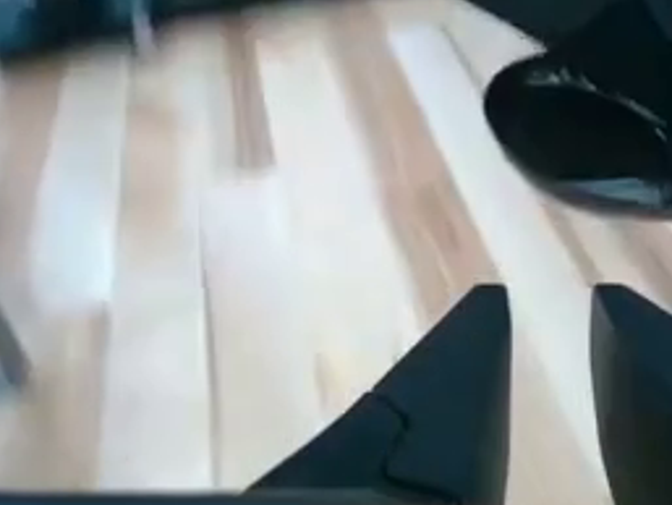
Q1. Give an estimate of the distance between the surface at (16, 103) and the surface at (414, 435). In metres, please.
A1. 0.577 metres

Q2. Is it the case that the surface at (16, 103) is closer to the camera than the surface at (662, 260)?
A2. No

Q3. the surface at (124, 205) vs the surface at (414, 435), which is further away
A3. The surface at (124, 205)

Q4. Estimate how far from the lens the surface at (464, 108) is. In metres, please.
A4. 0.500 metres

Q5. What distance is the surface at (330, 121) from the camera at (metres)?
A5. 0.513 metres

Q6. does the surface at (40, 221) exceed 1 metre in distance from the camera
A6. No

